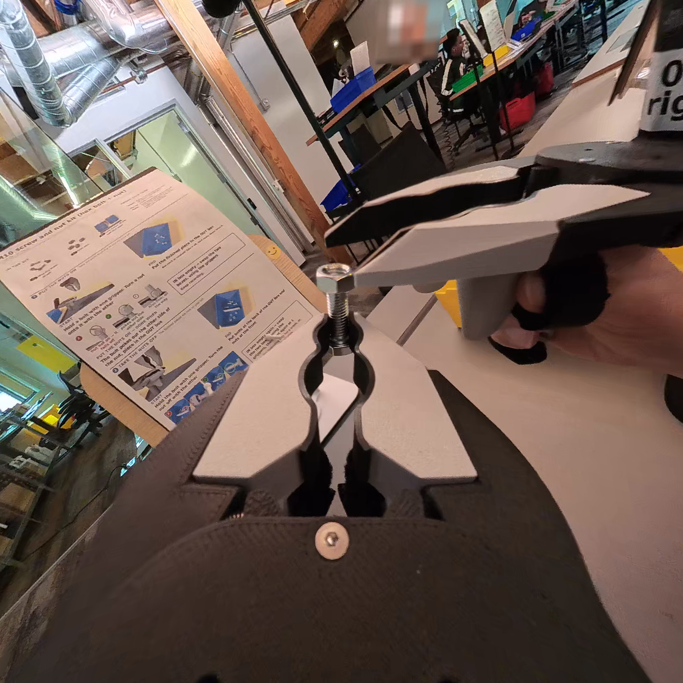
Can you tell how far the worktop at column 554, row 425 is from the camera? 34 centimeters
What's the distance to the point at column 295, row 108 from the camera position? 473 centimeters
How far does the point at column 563, row 375 lie from the point of view of this shot? 37 centimeters
What's the distance between the worktop at column 554, row 425 and the point at column 295, row 108? 599 centimeters
does the point at column 649, row 438 exceed 10 centimeters in distance from the camera
Answer yes or no. yes
Of the point at column 396, row 394 and the point at column 445, row 499, which lies nearer to the camera? the point at column 445, row 499
Check whether the distance from the camera to the point at column 617, row 245 is below 20 centimeters. Answer yes or no. yes
